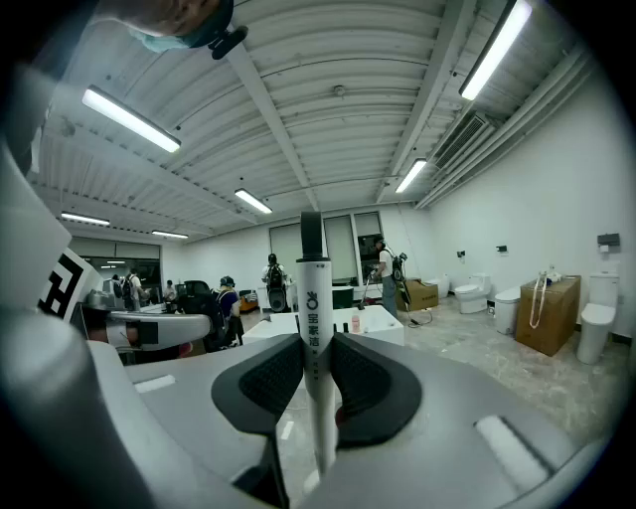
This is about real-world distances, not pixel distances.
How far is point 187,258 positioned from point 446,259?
849.3 centimetres

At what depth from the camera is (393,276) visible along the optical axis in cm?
225.8

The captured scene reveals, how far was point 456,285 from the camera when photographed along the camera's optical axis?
277.6 centimetres

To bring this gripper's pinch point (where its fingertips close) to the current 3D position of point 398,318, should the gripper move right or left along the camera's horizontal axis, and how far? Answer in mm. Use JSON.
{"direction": "right", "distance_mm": 1469}

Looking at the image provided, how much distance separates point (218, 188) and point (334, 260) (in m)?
3.323

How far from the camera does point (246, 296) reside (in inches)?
148.28

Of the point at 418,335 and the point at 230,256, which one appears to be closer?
the point at 418,335

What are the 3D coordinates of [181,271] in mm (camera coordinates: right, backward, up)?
(-5434, -4750, -647)

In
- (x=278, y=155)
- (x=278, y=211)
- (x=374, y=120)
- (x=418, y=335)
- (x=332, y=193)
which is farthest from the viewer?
(x=278, y=211)

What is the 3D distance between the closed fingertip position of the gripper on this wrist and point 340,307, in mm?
3626

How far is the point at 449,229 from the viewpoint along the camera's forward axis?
2.881 metres

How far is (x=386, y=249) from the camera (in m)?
2.351

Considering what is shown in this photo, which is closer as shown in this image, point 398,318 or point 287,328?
point 287,328

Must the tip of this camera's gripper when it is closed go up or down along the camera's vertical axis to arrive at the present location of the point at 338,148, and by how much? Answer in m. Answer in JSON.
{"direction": "up", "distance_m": 1.645}

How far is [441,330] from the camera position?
64.32 inches

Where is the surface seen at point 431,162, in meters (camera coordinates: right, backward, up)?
(2.179, -2.188, 1.783)

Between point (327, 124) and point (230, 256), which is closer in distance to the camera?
point (327, 124)

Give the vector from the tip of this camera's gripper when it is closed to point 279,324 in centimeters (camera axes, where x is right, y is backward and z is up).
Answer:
(-41.9, -146.4, -72.0)

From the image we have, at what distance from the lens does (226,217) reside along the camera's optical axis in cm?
376.5

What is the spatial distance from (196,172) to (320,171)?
2.101m

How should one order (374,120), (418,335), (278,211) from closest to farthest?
(374,120) < (418,335) < (278,211)

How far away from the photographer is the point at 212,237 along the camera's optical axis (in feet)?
15.273

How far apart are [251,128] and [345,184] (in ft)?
7.119

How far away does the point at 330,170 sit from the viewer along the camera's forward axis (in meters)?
2.492

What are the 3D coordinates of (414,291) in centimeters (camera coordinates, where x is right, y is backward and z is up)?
(190.5, -260.8, -71.0)

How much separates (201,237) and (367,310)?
18.515 feet

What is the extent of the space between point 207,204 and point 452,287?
6.164 metres
